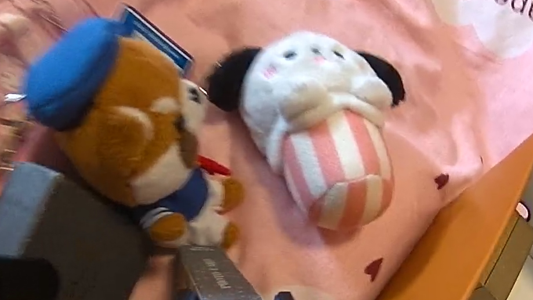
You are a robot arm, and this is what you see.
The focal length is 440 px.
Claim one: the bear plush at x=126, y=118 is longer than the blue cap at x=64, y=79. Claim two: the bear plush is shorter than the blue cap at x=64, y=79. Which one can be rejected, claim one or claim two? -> claim two
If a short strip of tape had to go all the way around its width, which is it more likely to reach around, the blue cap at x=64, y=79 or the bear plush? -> the blue cap
